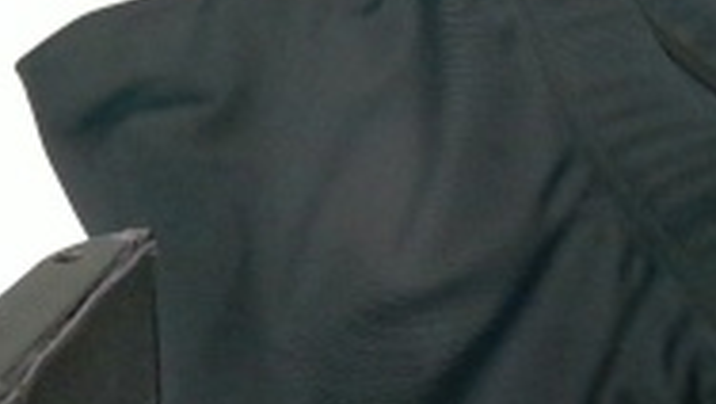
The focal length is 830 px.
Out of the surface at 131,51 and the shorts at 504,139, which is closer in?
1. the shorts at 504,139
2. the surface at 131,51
1
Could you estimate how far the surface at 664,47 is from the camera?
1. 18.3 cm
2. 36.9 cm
1
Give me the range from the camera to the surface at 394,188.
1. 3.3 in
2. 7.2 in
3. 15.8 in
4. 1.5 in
2
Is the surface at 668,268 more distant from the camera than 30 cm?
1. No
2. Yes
1
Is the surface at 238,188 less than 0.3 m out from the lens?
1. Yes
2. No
1
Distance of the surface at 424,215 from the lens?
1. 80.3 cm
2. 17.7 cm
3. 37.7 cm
2
